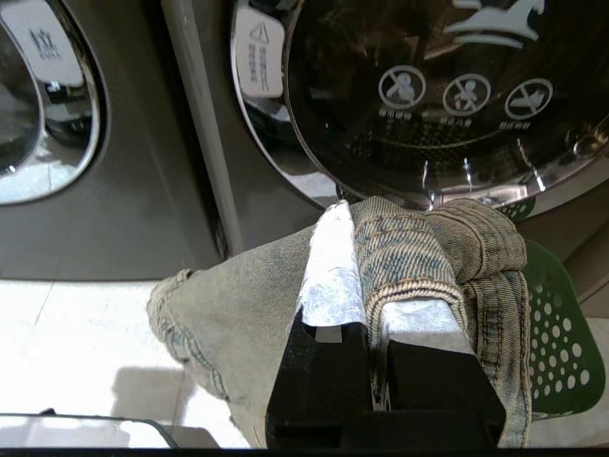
Operator: depth of the green perforated laundry basket
Give it in cm.
Robot: 62.7 centimeters.
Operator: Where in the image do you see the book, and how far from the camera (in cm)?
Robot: I can't see the book here.
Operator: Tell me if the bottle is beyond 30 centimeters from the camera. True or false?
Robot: I can't find the bottle in this picture.
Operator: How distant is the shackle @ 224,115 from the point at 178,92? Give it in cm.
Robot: I can't tell, because I don't see any shackle.
Operator: From the point at 146,188, how far is the point at 534,235? Give it in cm.
Robot: 63.8 centimeters.
